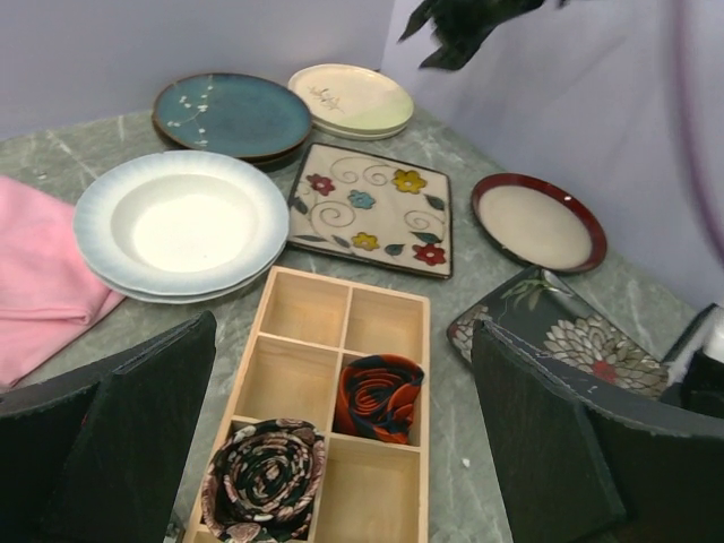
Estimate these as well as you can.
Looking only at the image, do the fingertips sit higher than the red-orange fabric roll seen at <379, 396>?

Yes

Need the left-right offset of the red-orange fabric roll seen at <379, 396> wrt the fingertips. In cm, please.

Right 2.1 cm

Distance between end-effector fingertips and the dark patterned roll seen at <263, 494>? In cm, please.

Approx. 22.3 cm

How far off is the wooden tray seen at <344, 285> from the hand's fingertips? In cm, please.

Approx. 28.6 cm

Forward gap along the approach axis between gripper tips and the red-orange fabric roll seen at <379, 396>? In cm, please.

Approx. 8.0 cm

